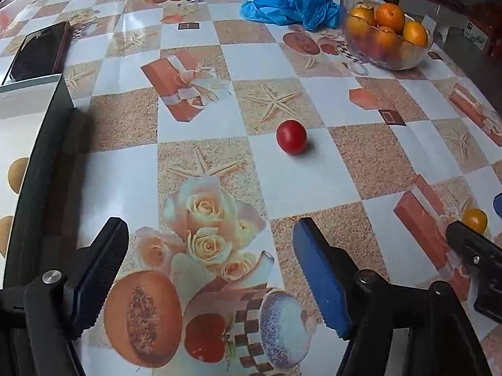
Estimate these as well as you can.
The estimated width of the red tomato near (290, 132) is 2.0 centimeters.
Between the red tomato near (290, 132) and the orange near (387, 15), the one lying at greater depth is the orange.
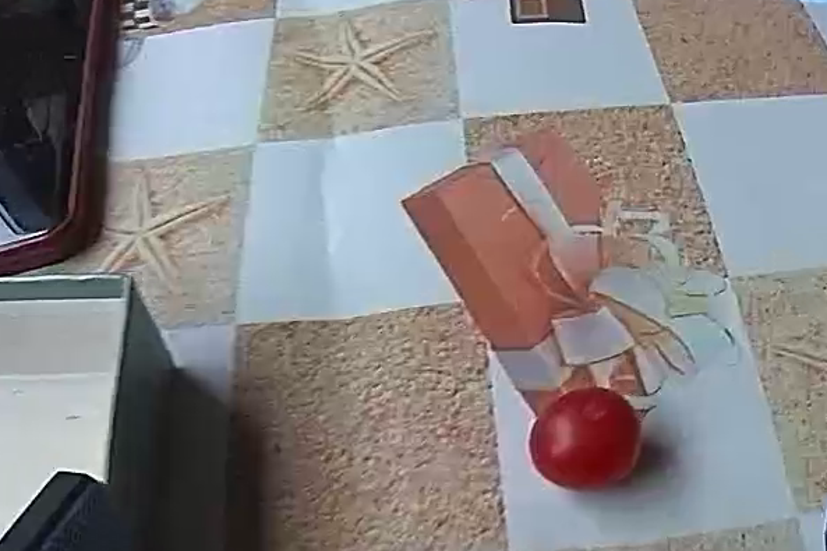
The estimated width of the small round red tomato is 2.3 centimeters.
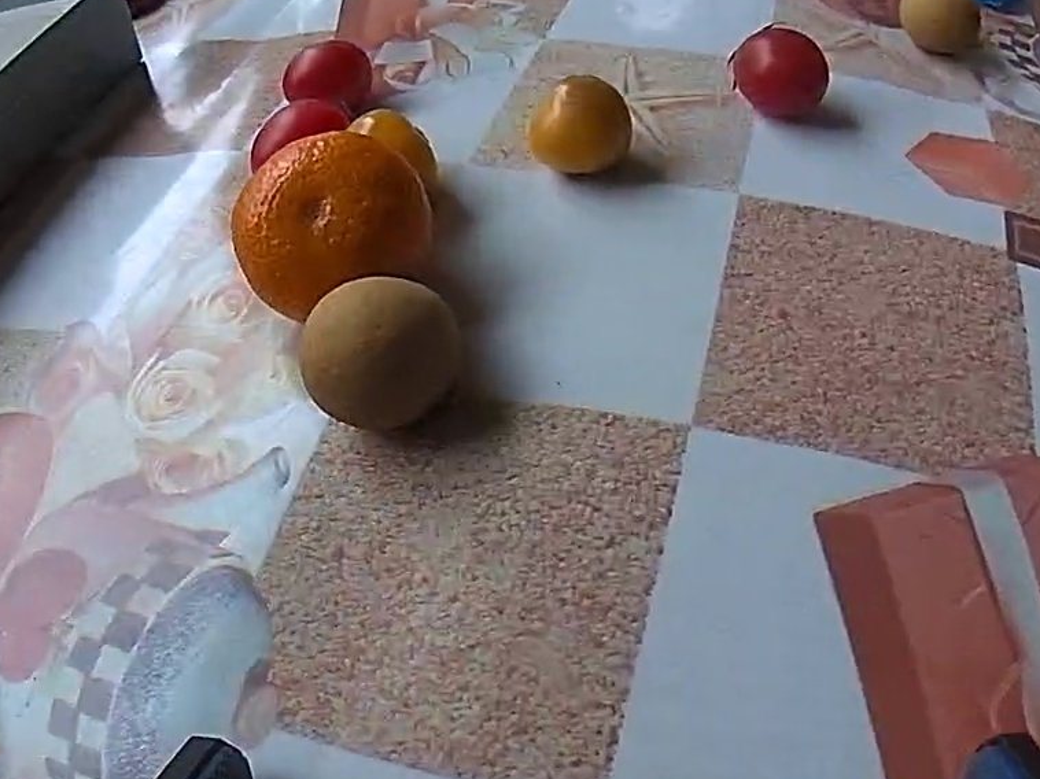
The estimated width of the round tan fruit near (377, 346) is 2.7 centimeters.
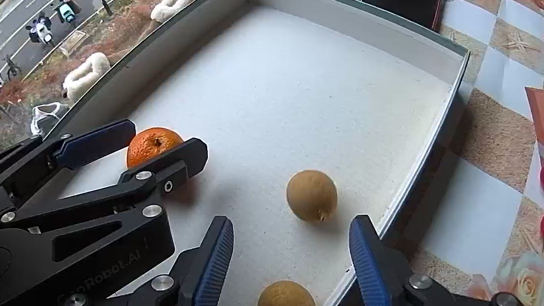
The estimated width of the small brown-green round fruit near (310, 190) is 2.5 centimeters.
